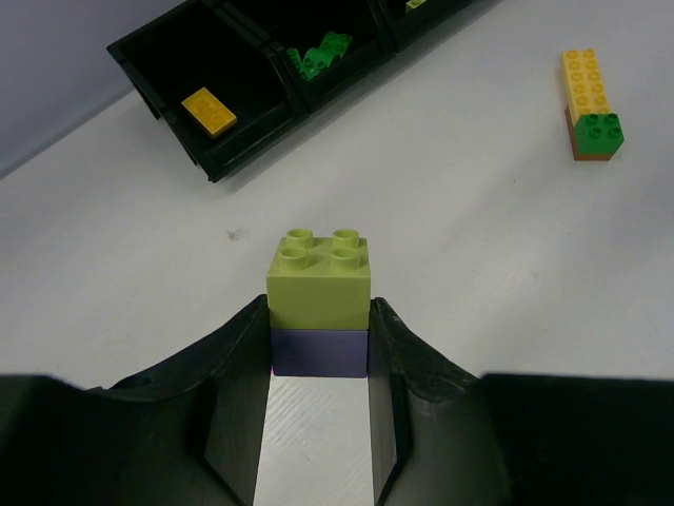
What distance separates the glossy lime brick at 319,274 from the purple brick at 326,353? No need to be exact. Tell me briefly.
Around 28 mm, point to point.
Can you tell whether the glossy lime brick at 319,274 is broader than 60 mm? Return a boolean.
False
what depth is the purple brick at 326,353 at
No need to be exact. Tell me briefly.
133 mm from the camera.
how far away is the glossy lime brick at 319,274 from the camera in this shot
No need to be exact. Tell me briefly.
Roughly 121 mm from the viewpoint.
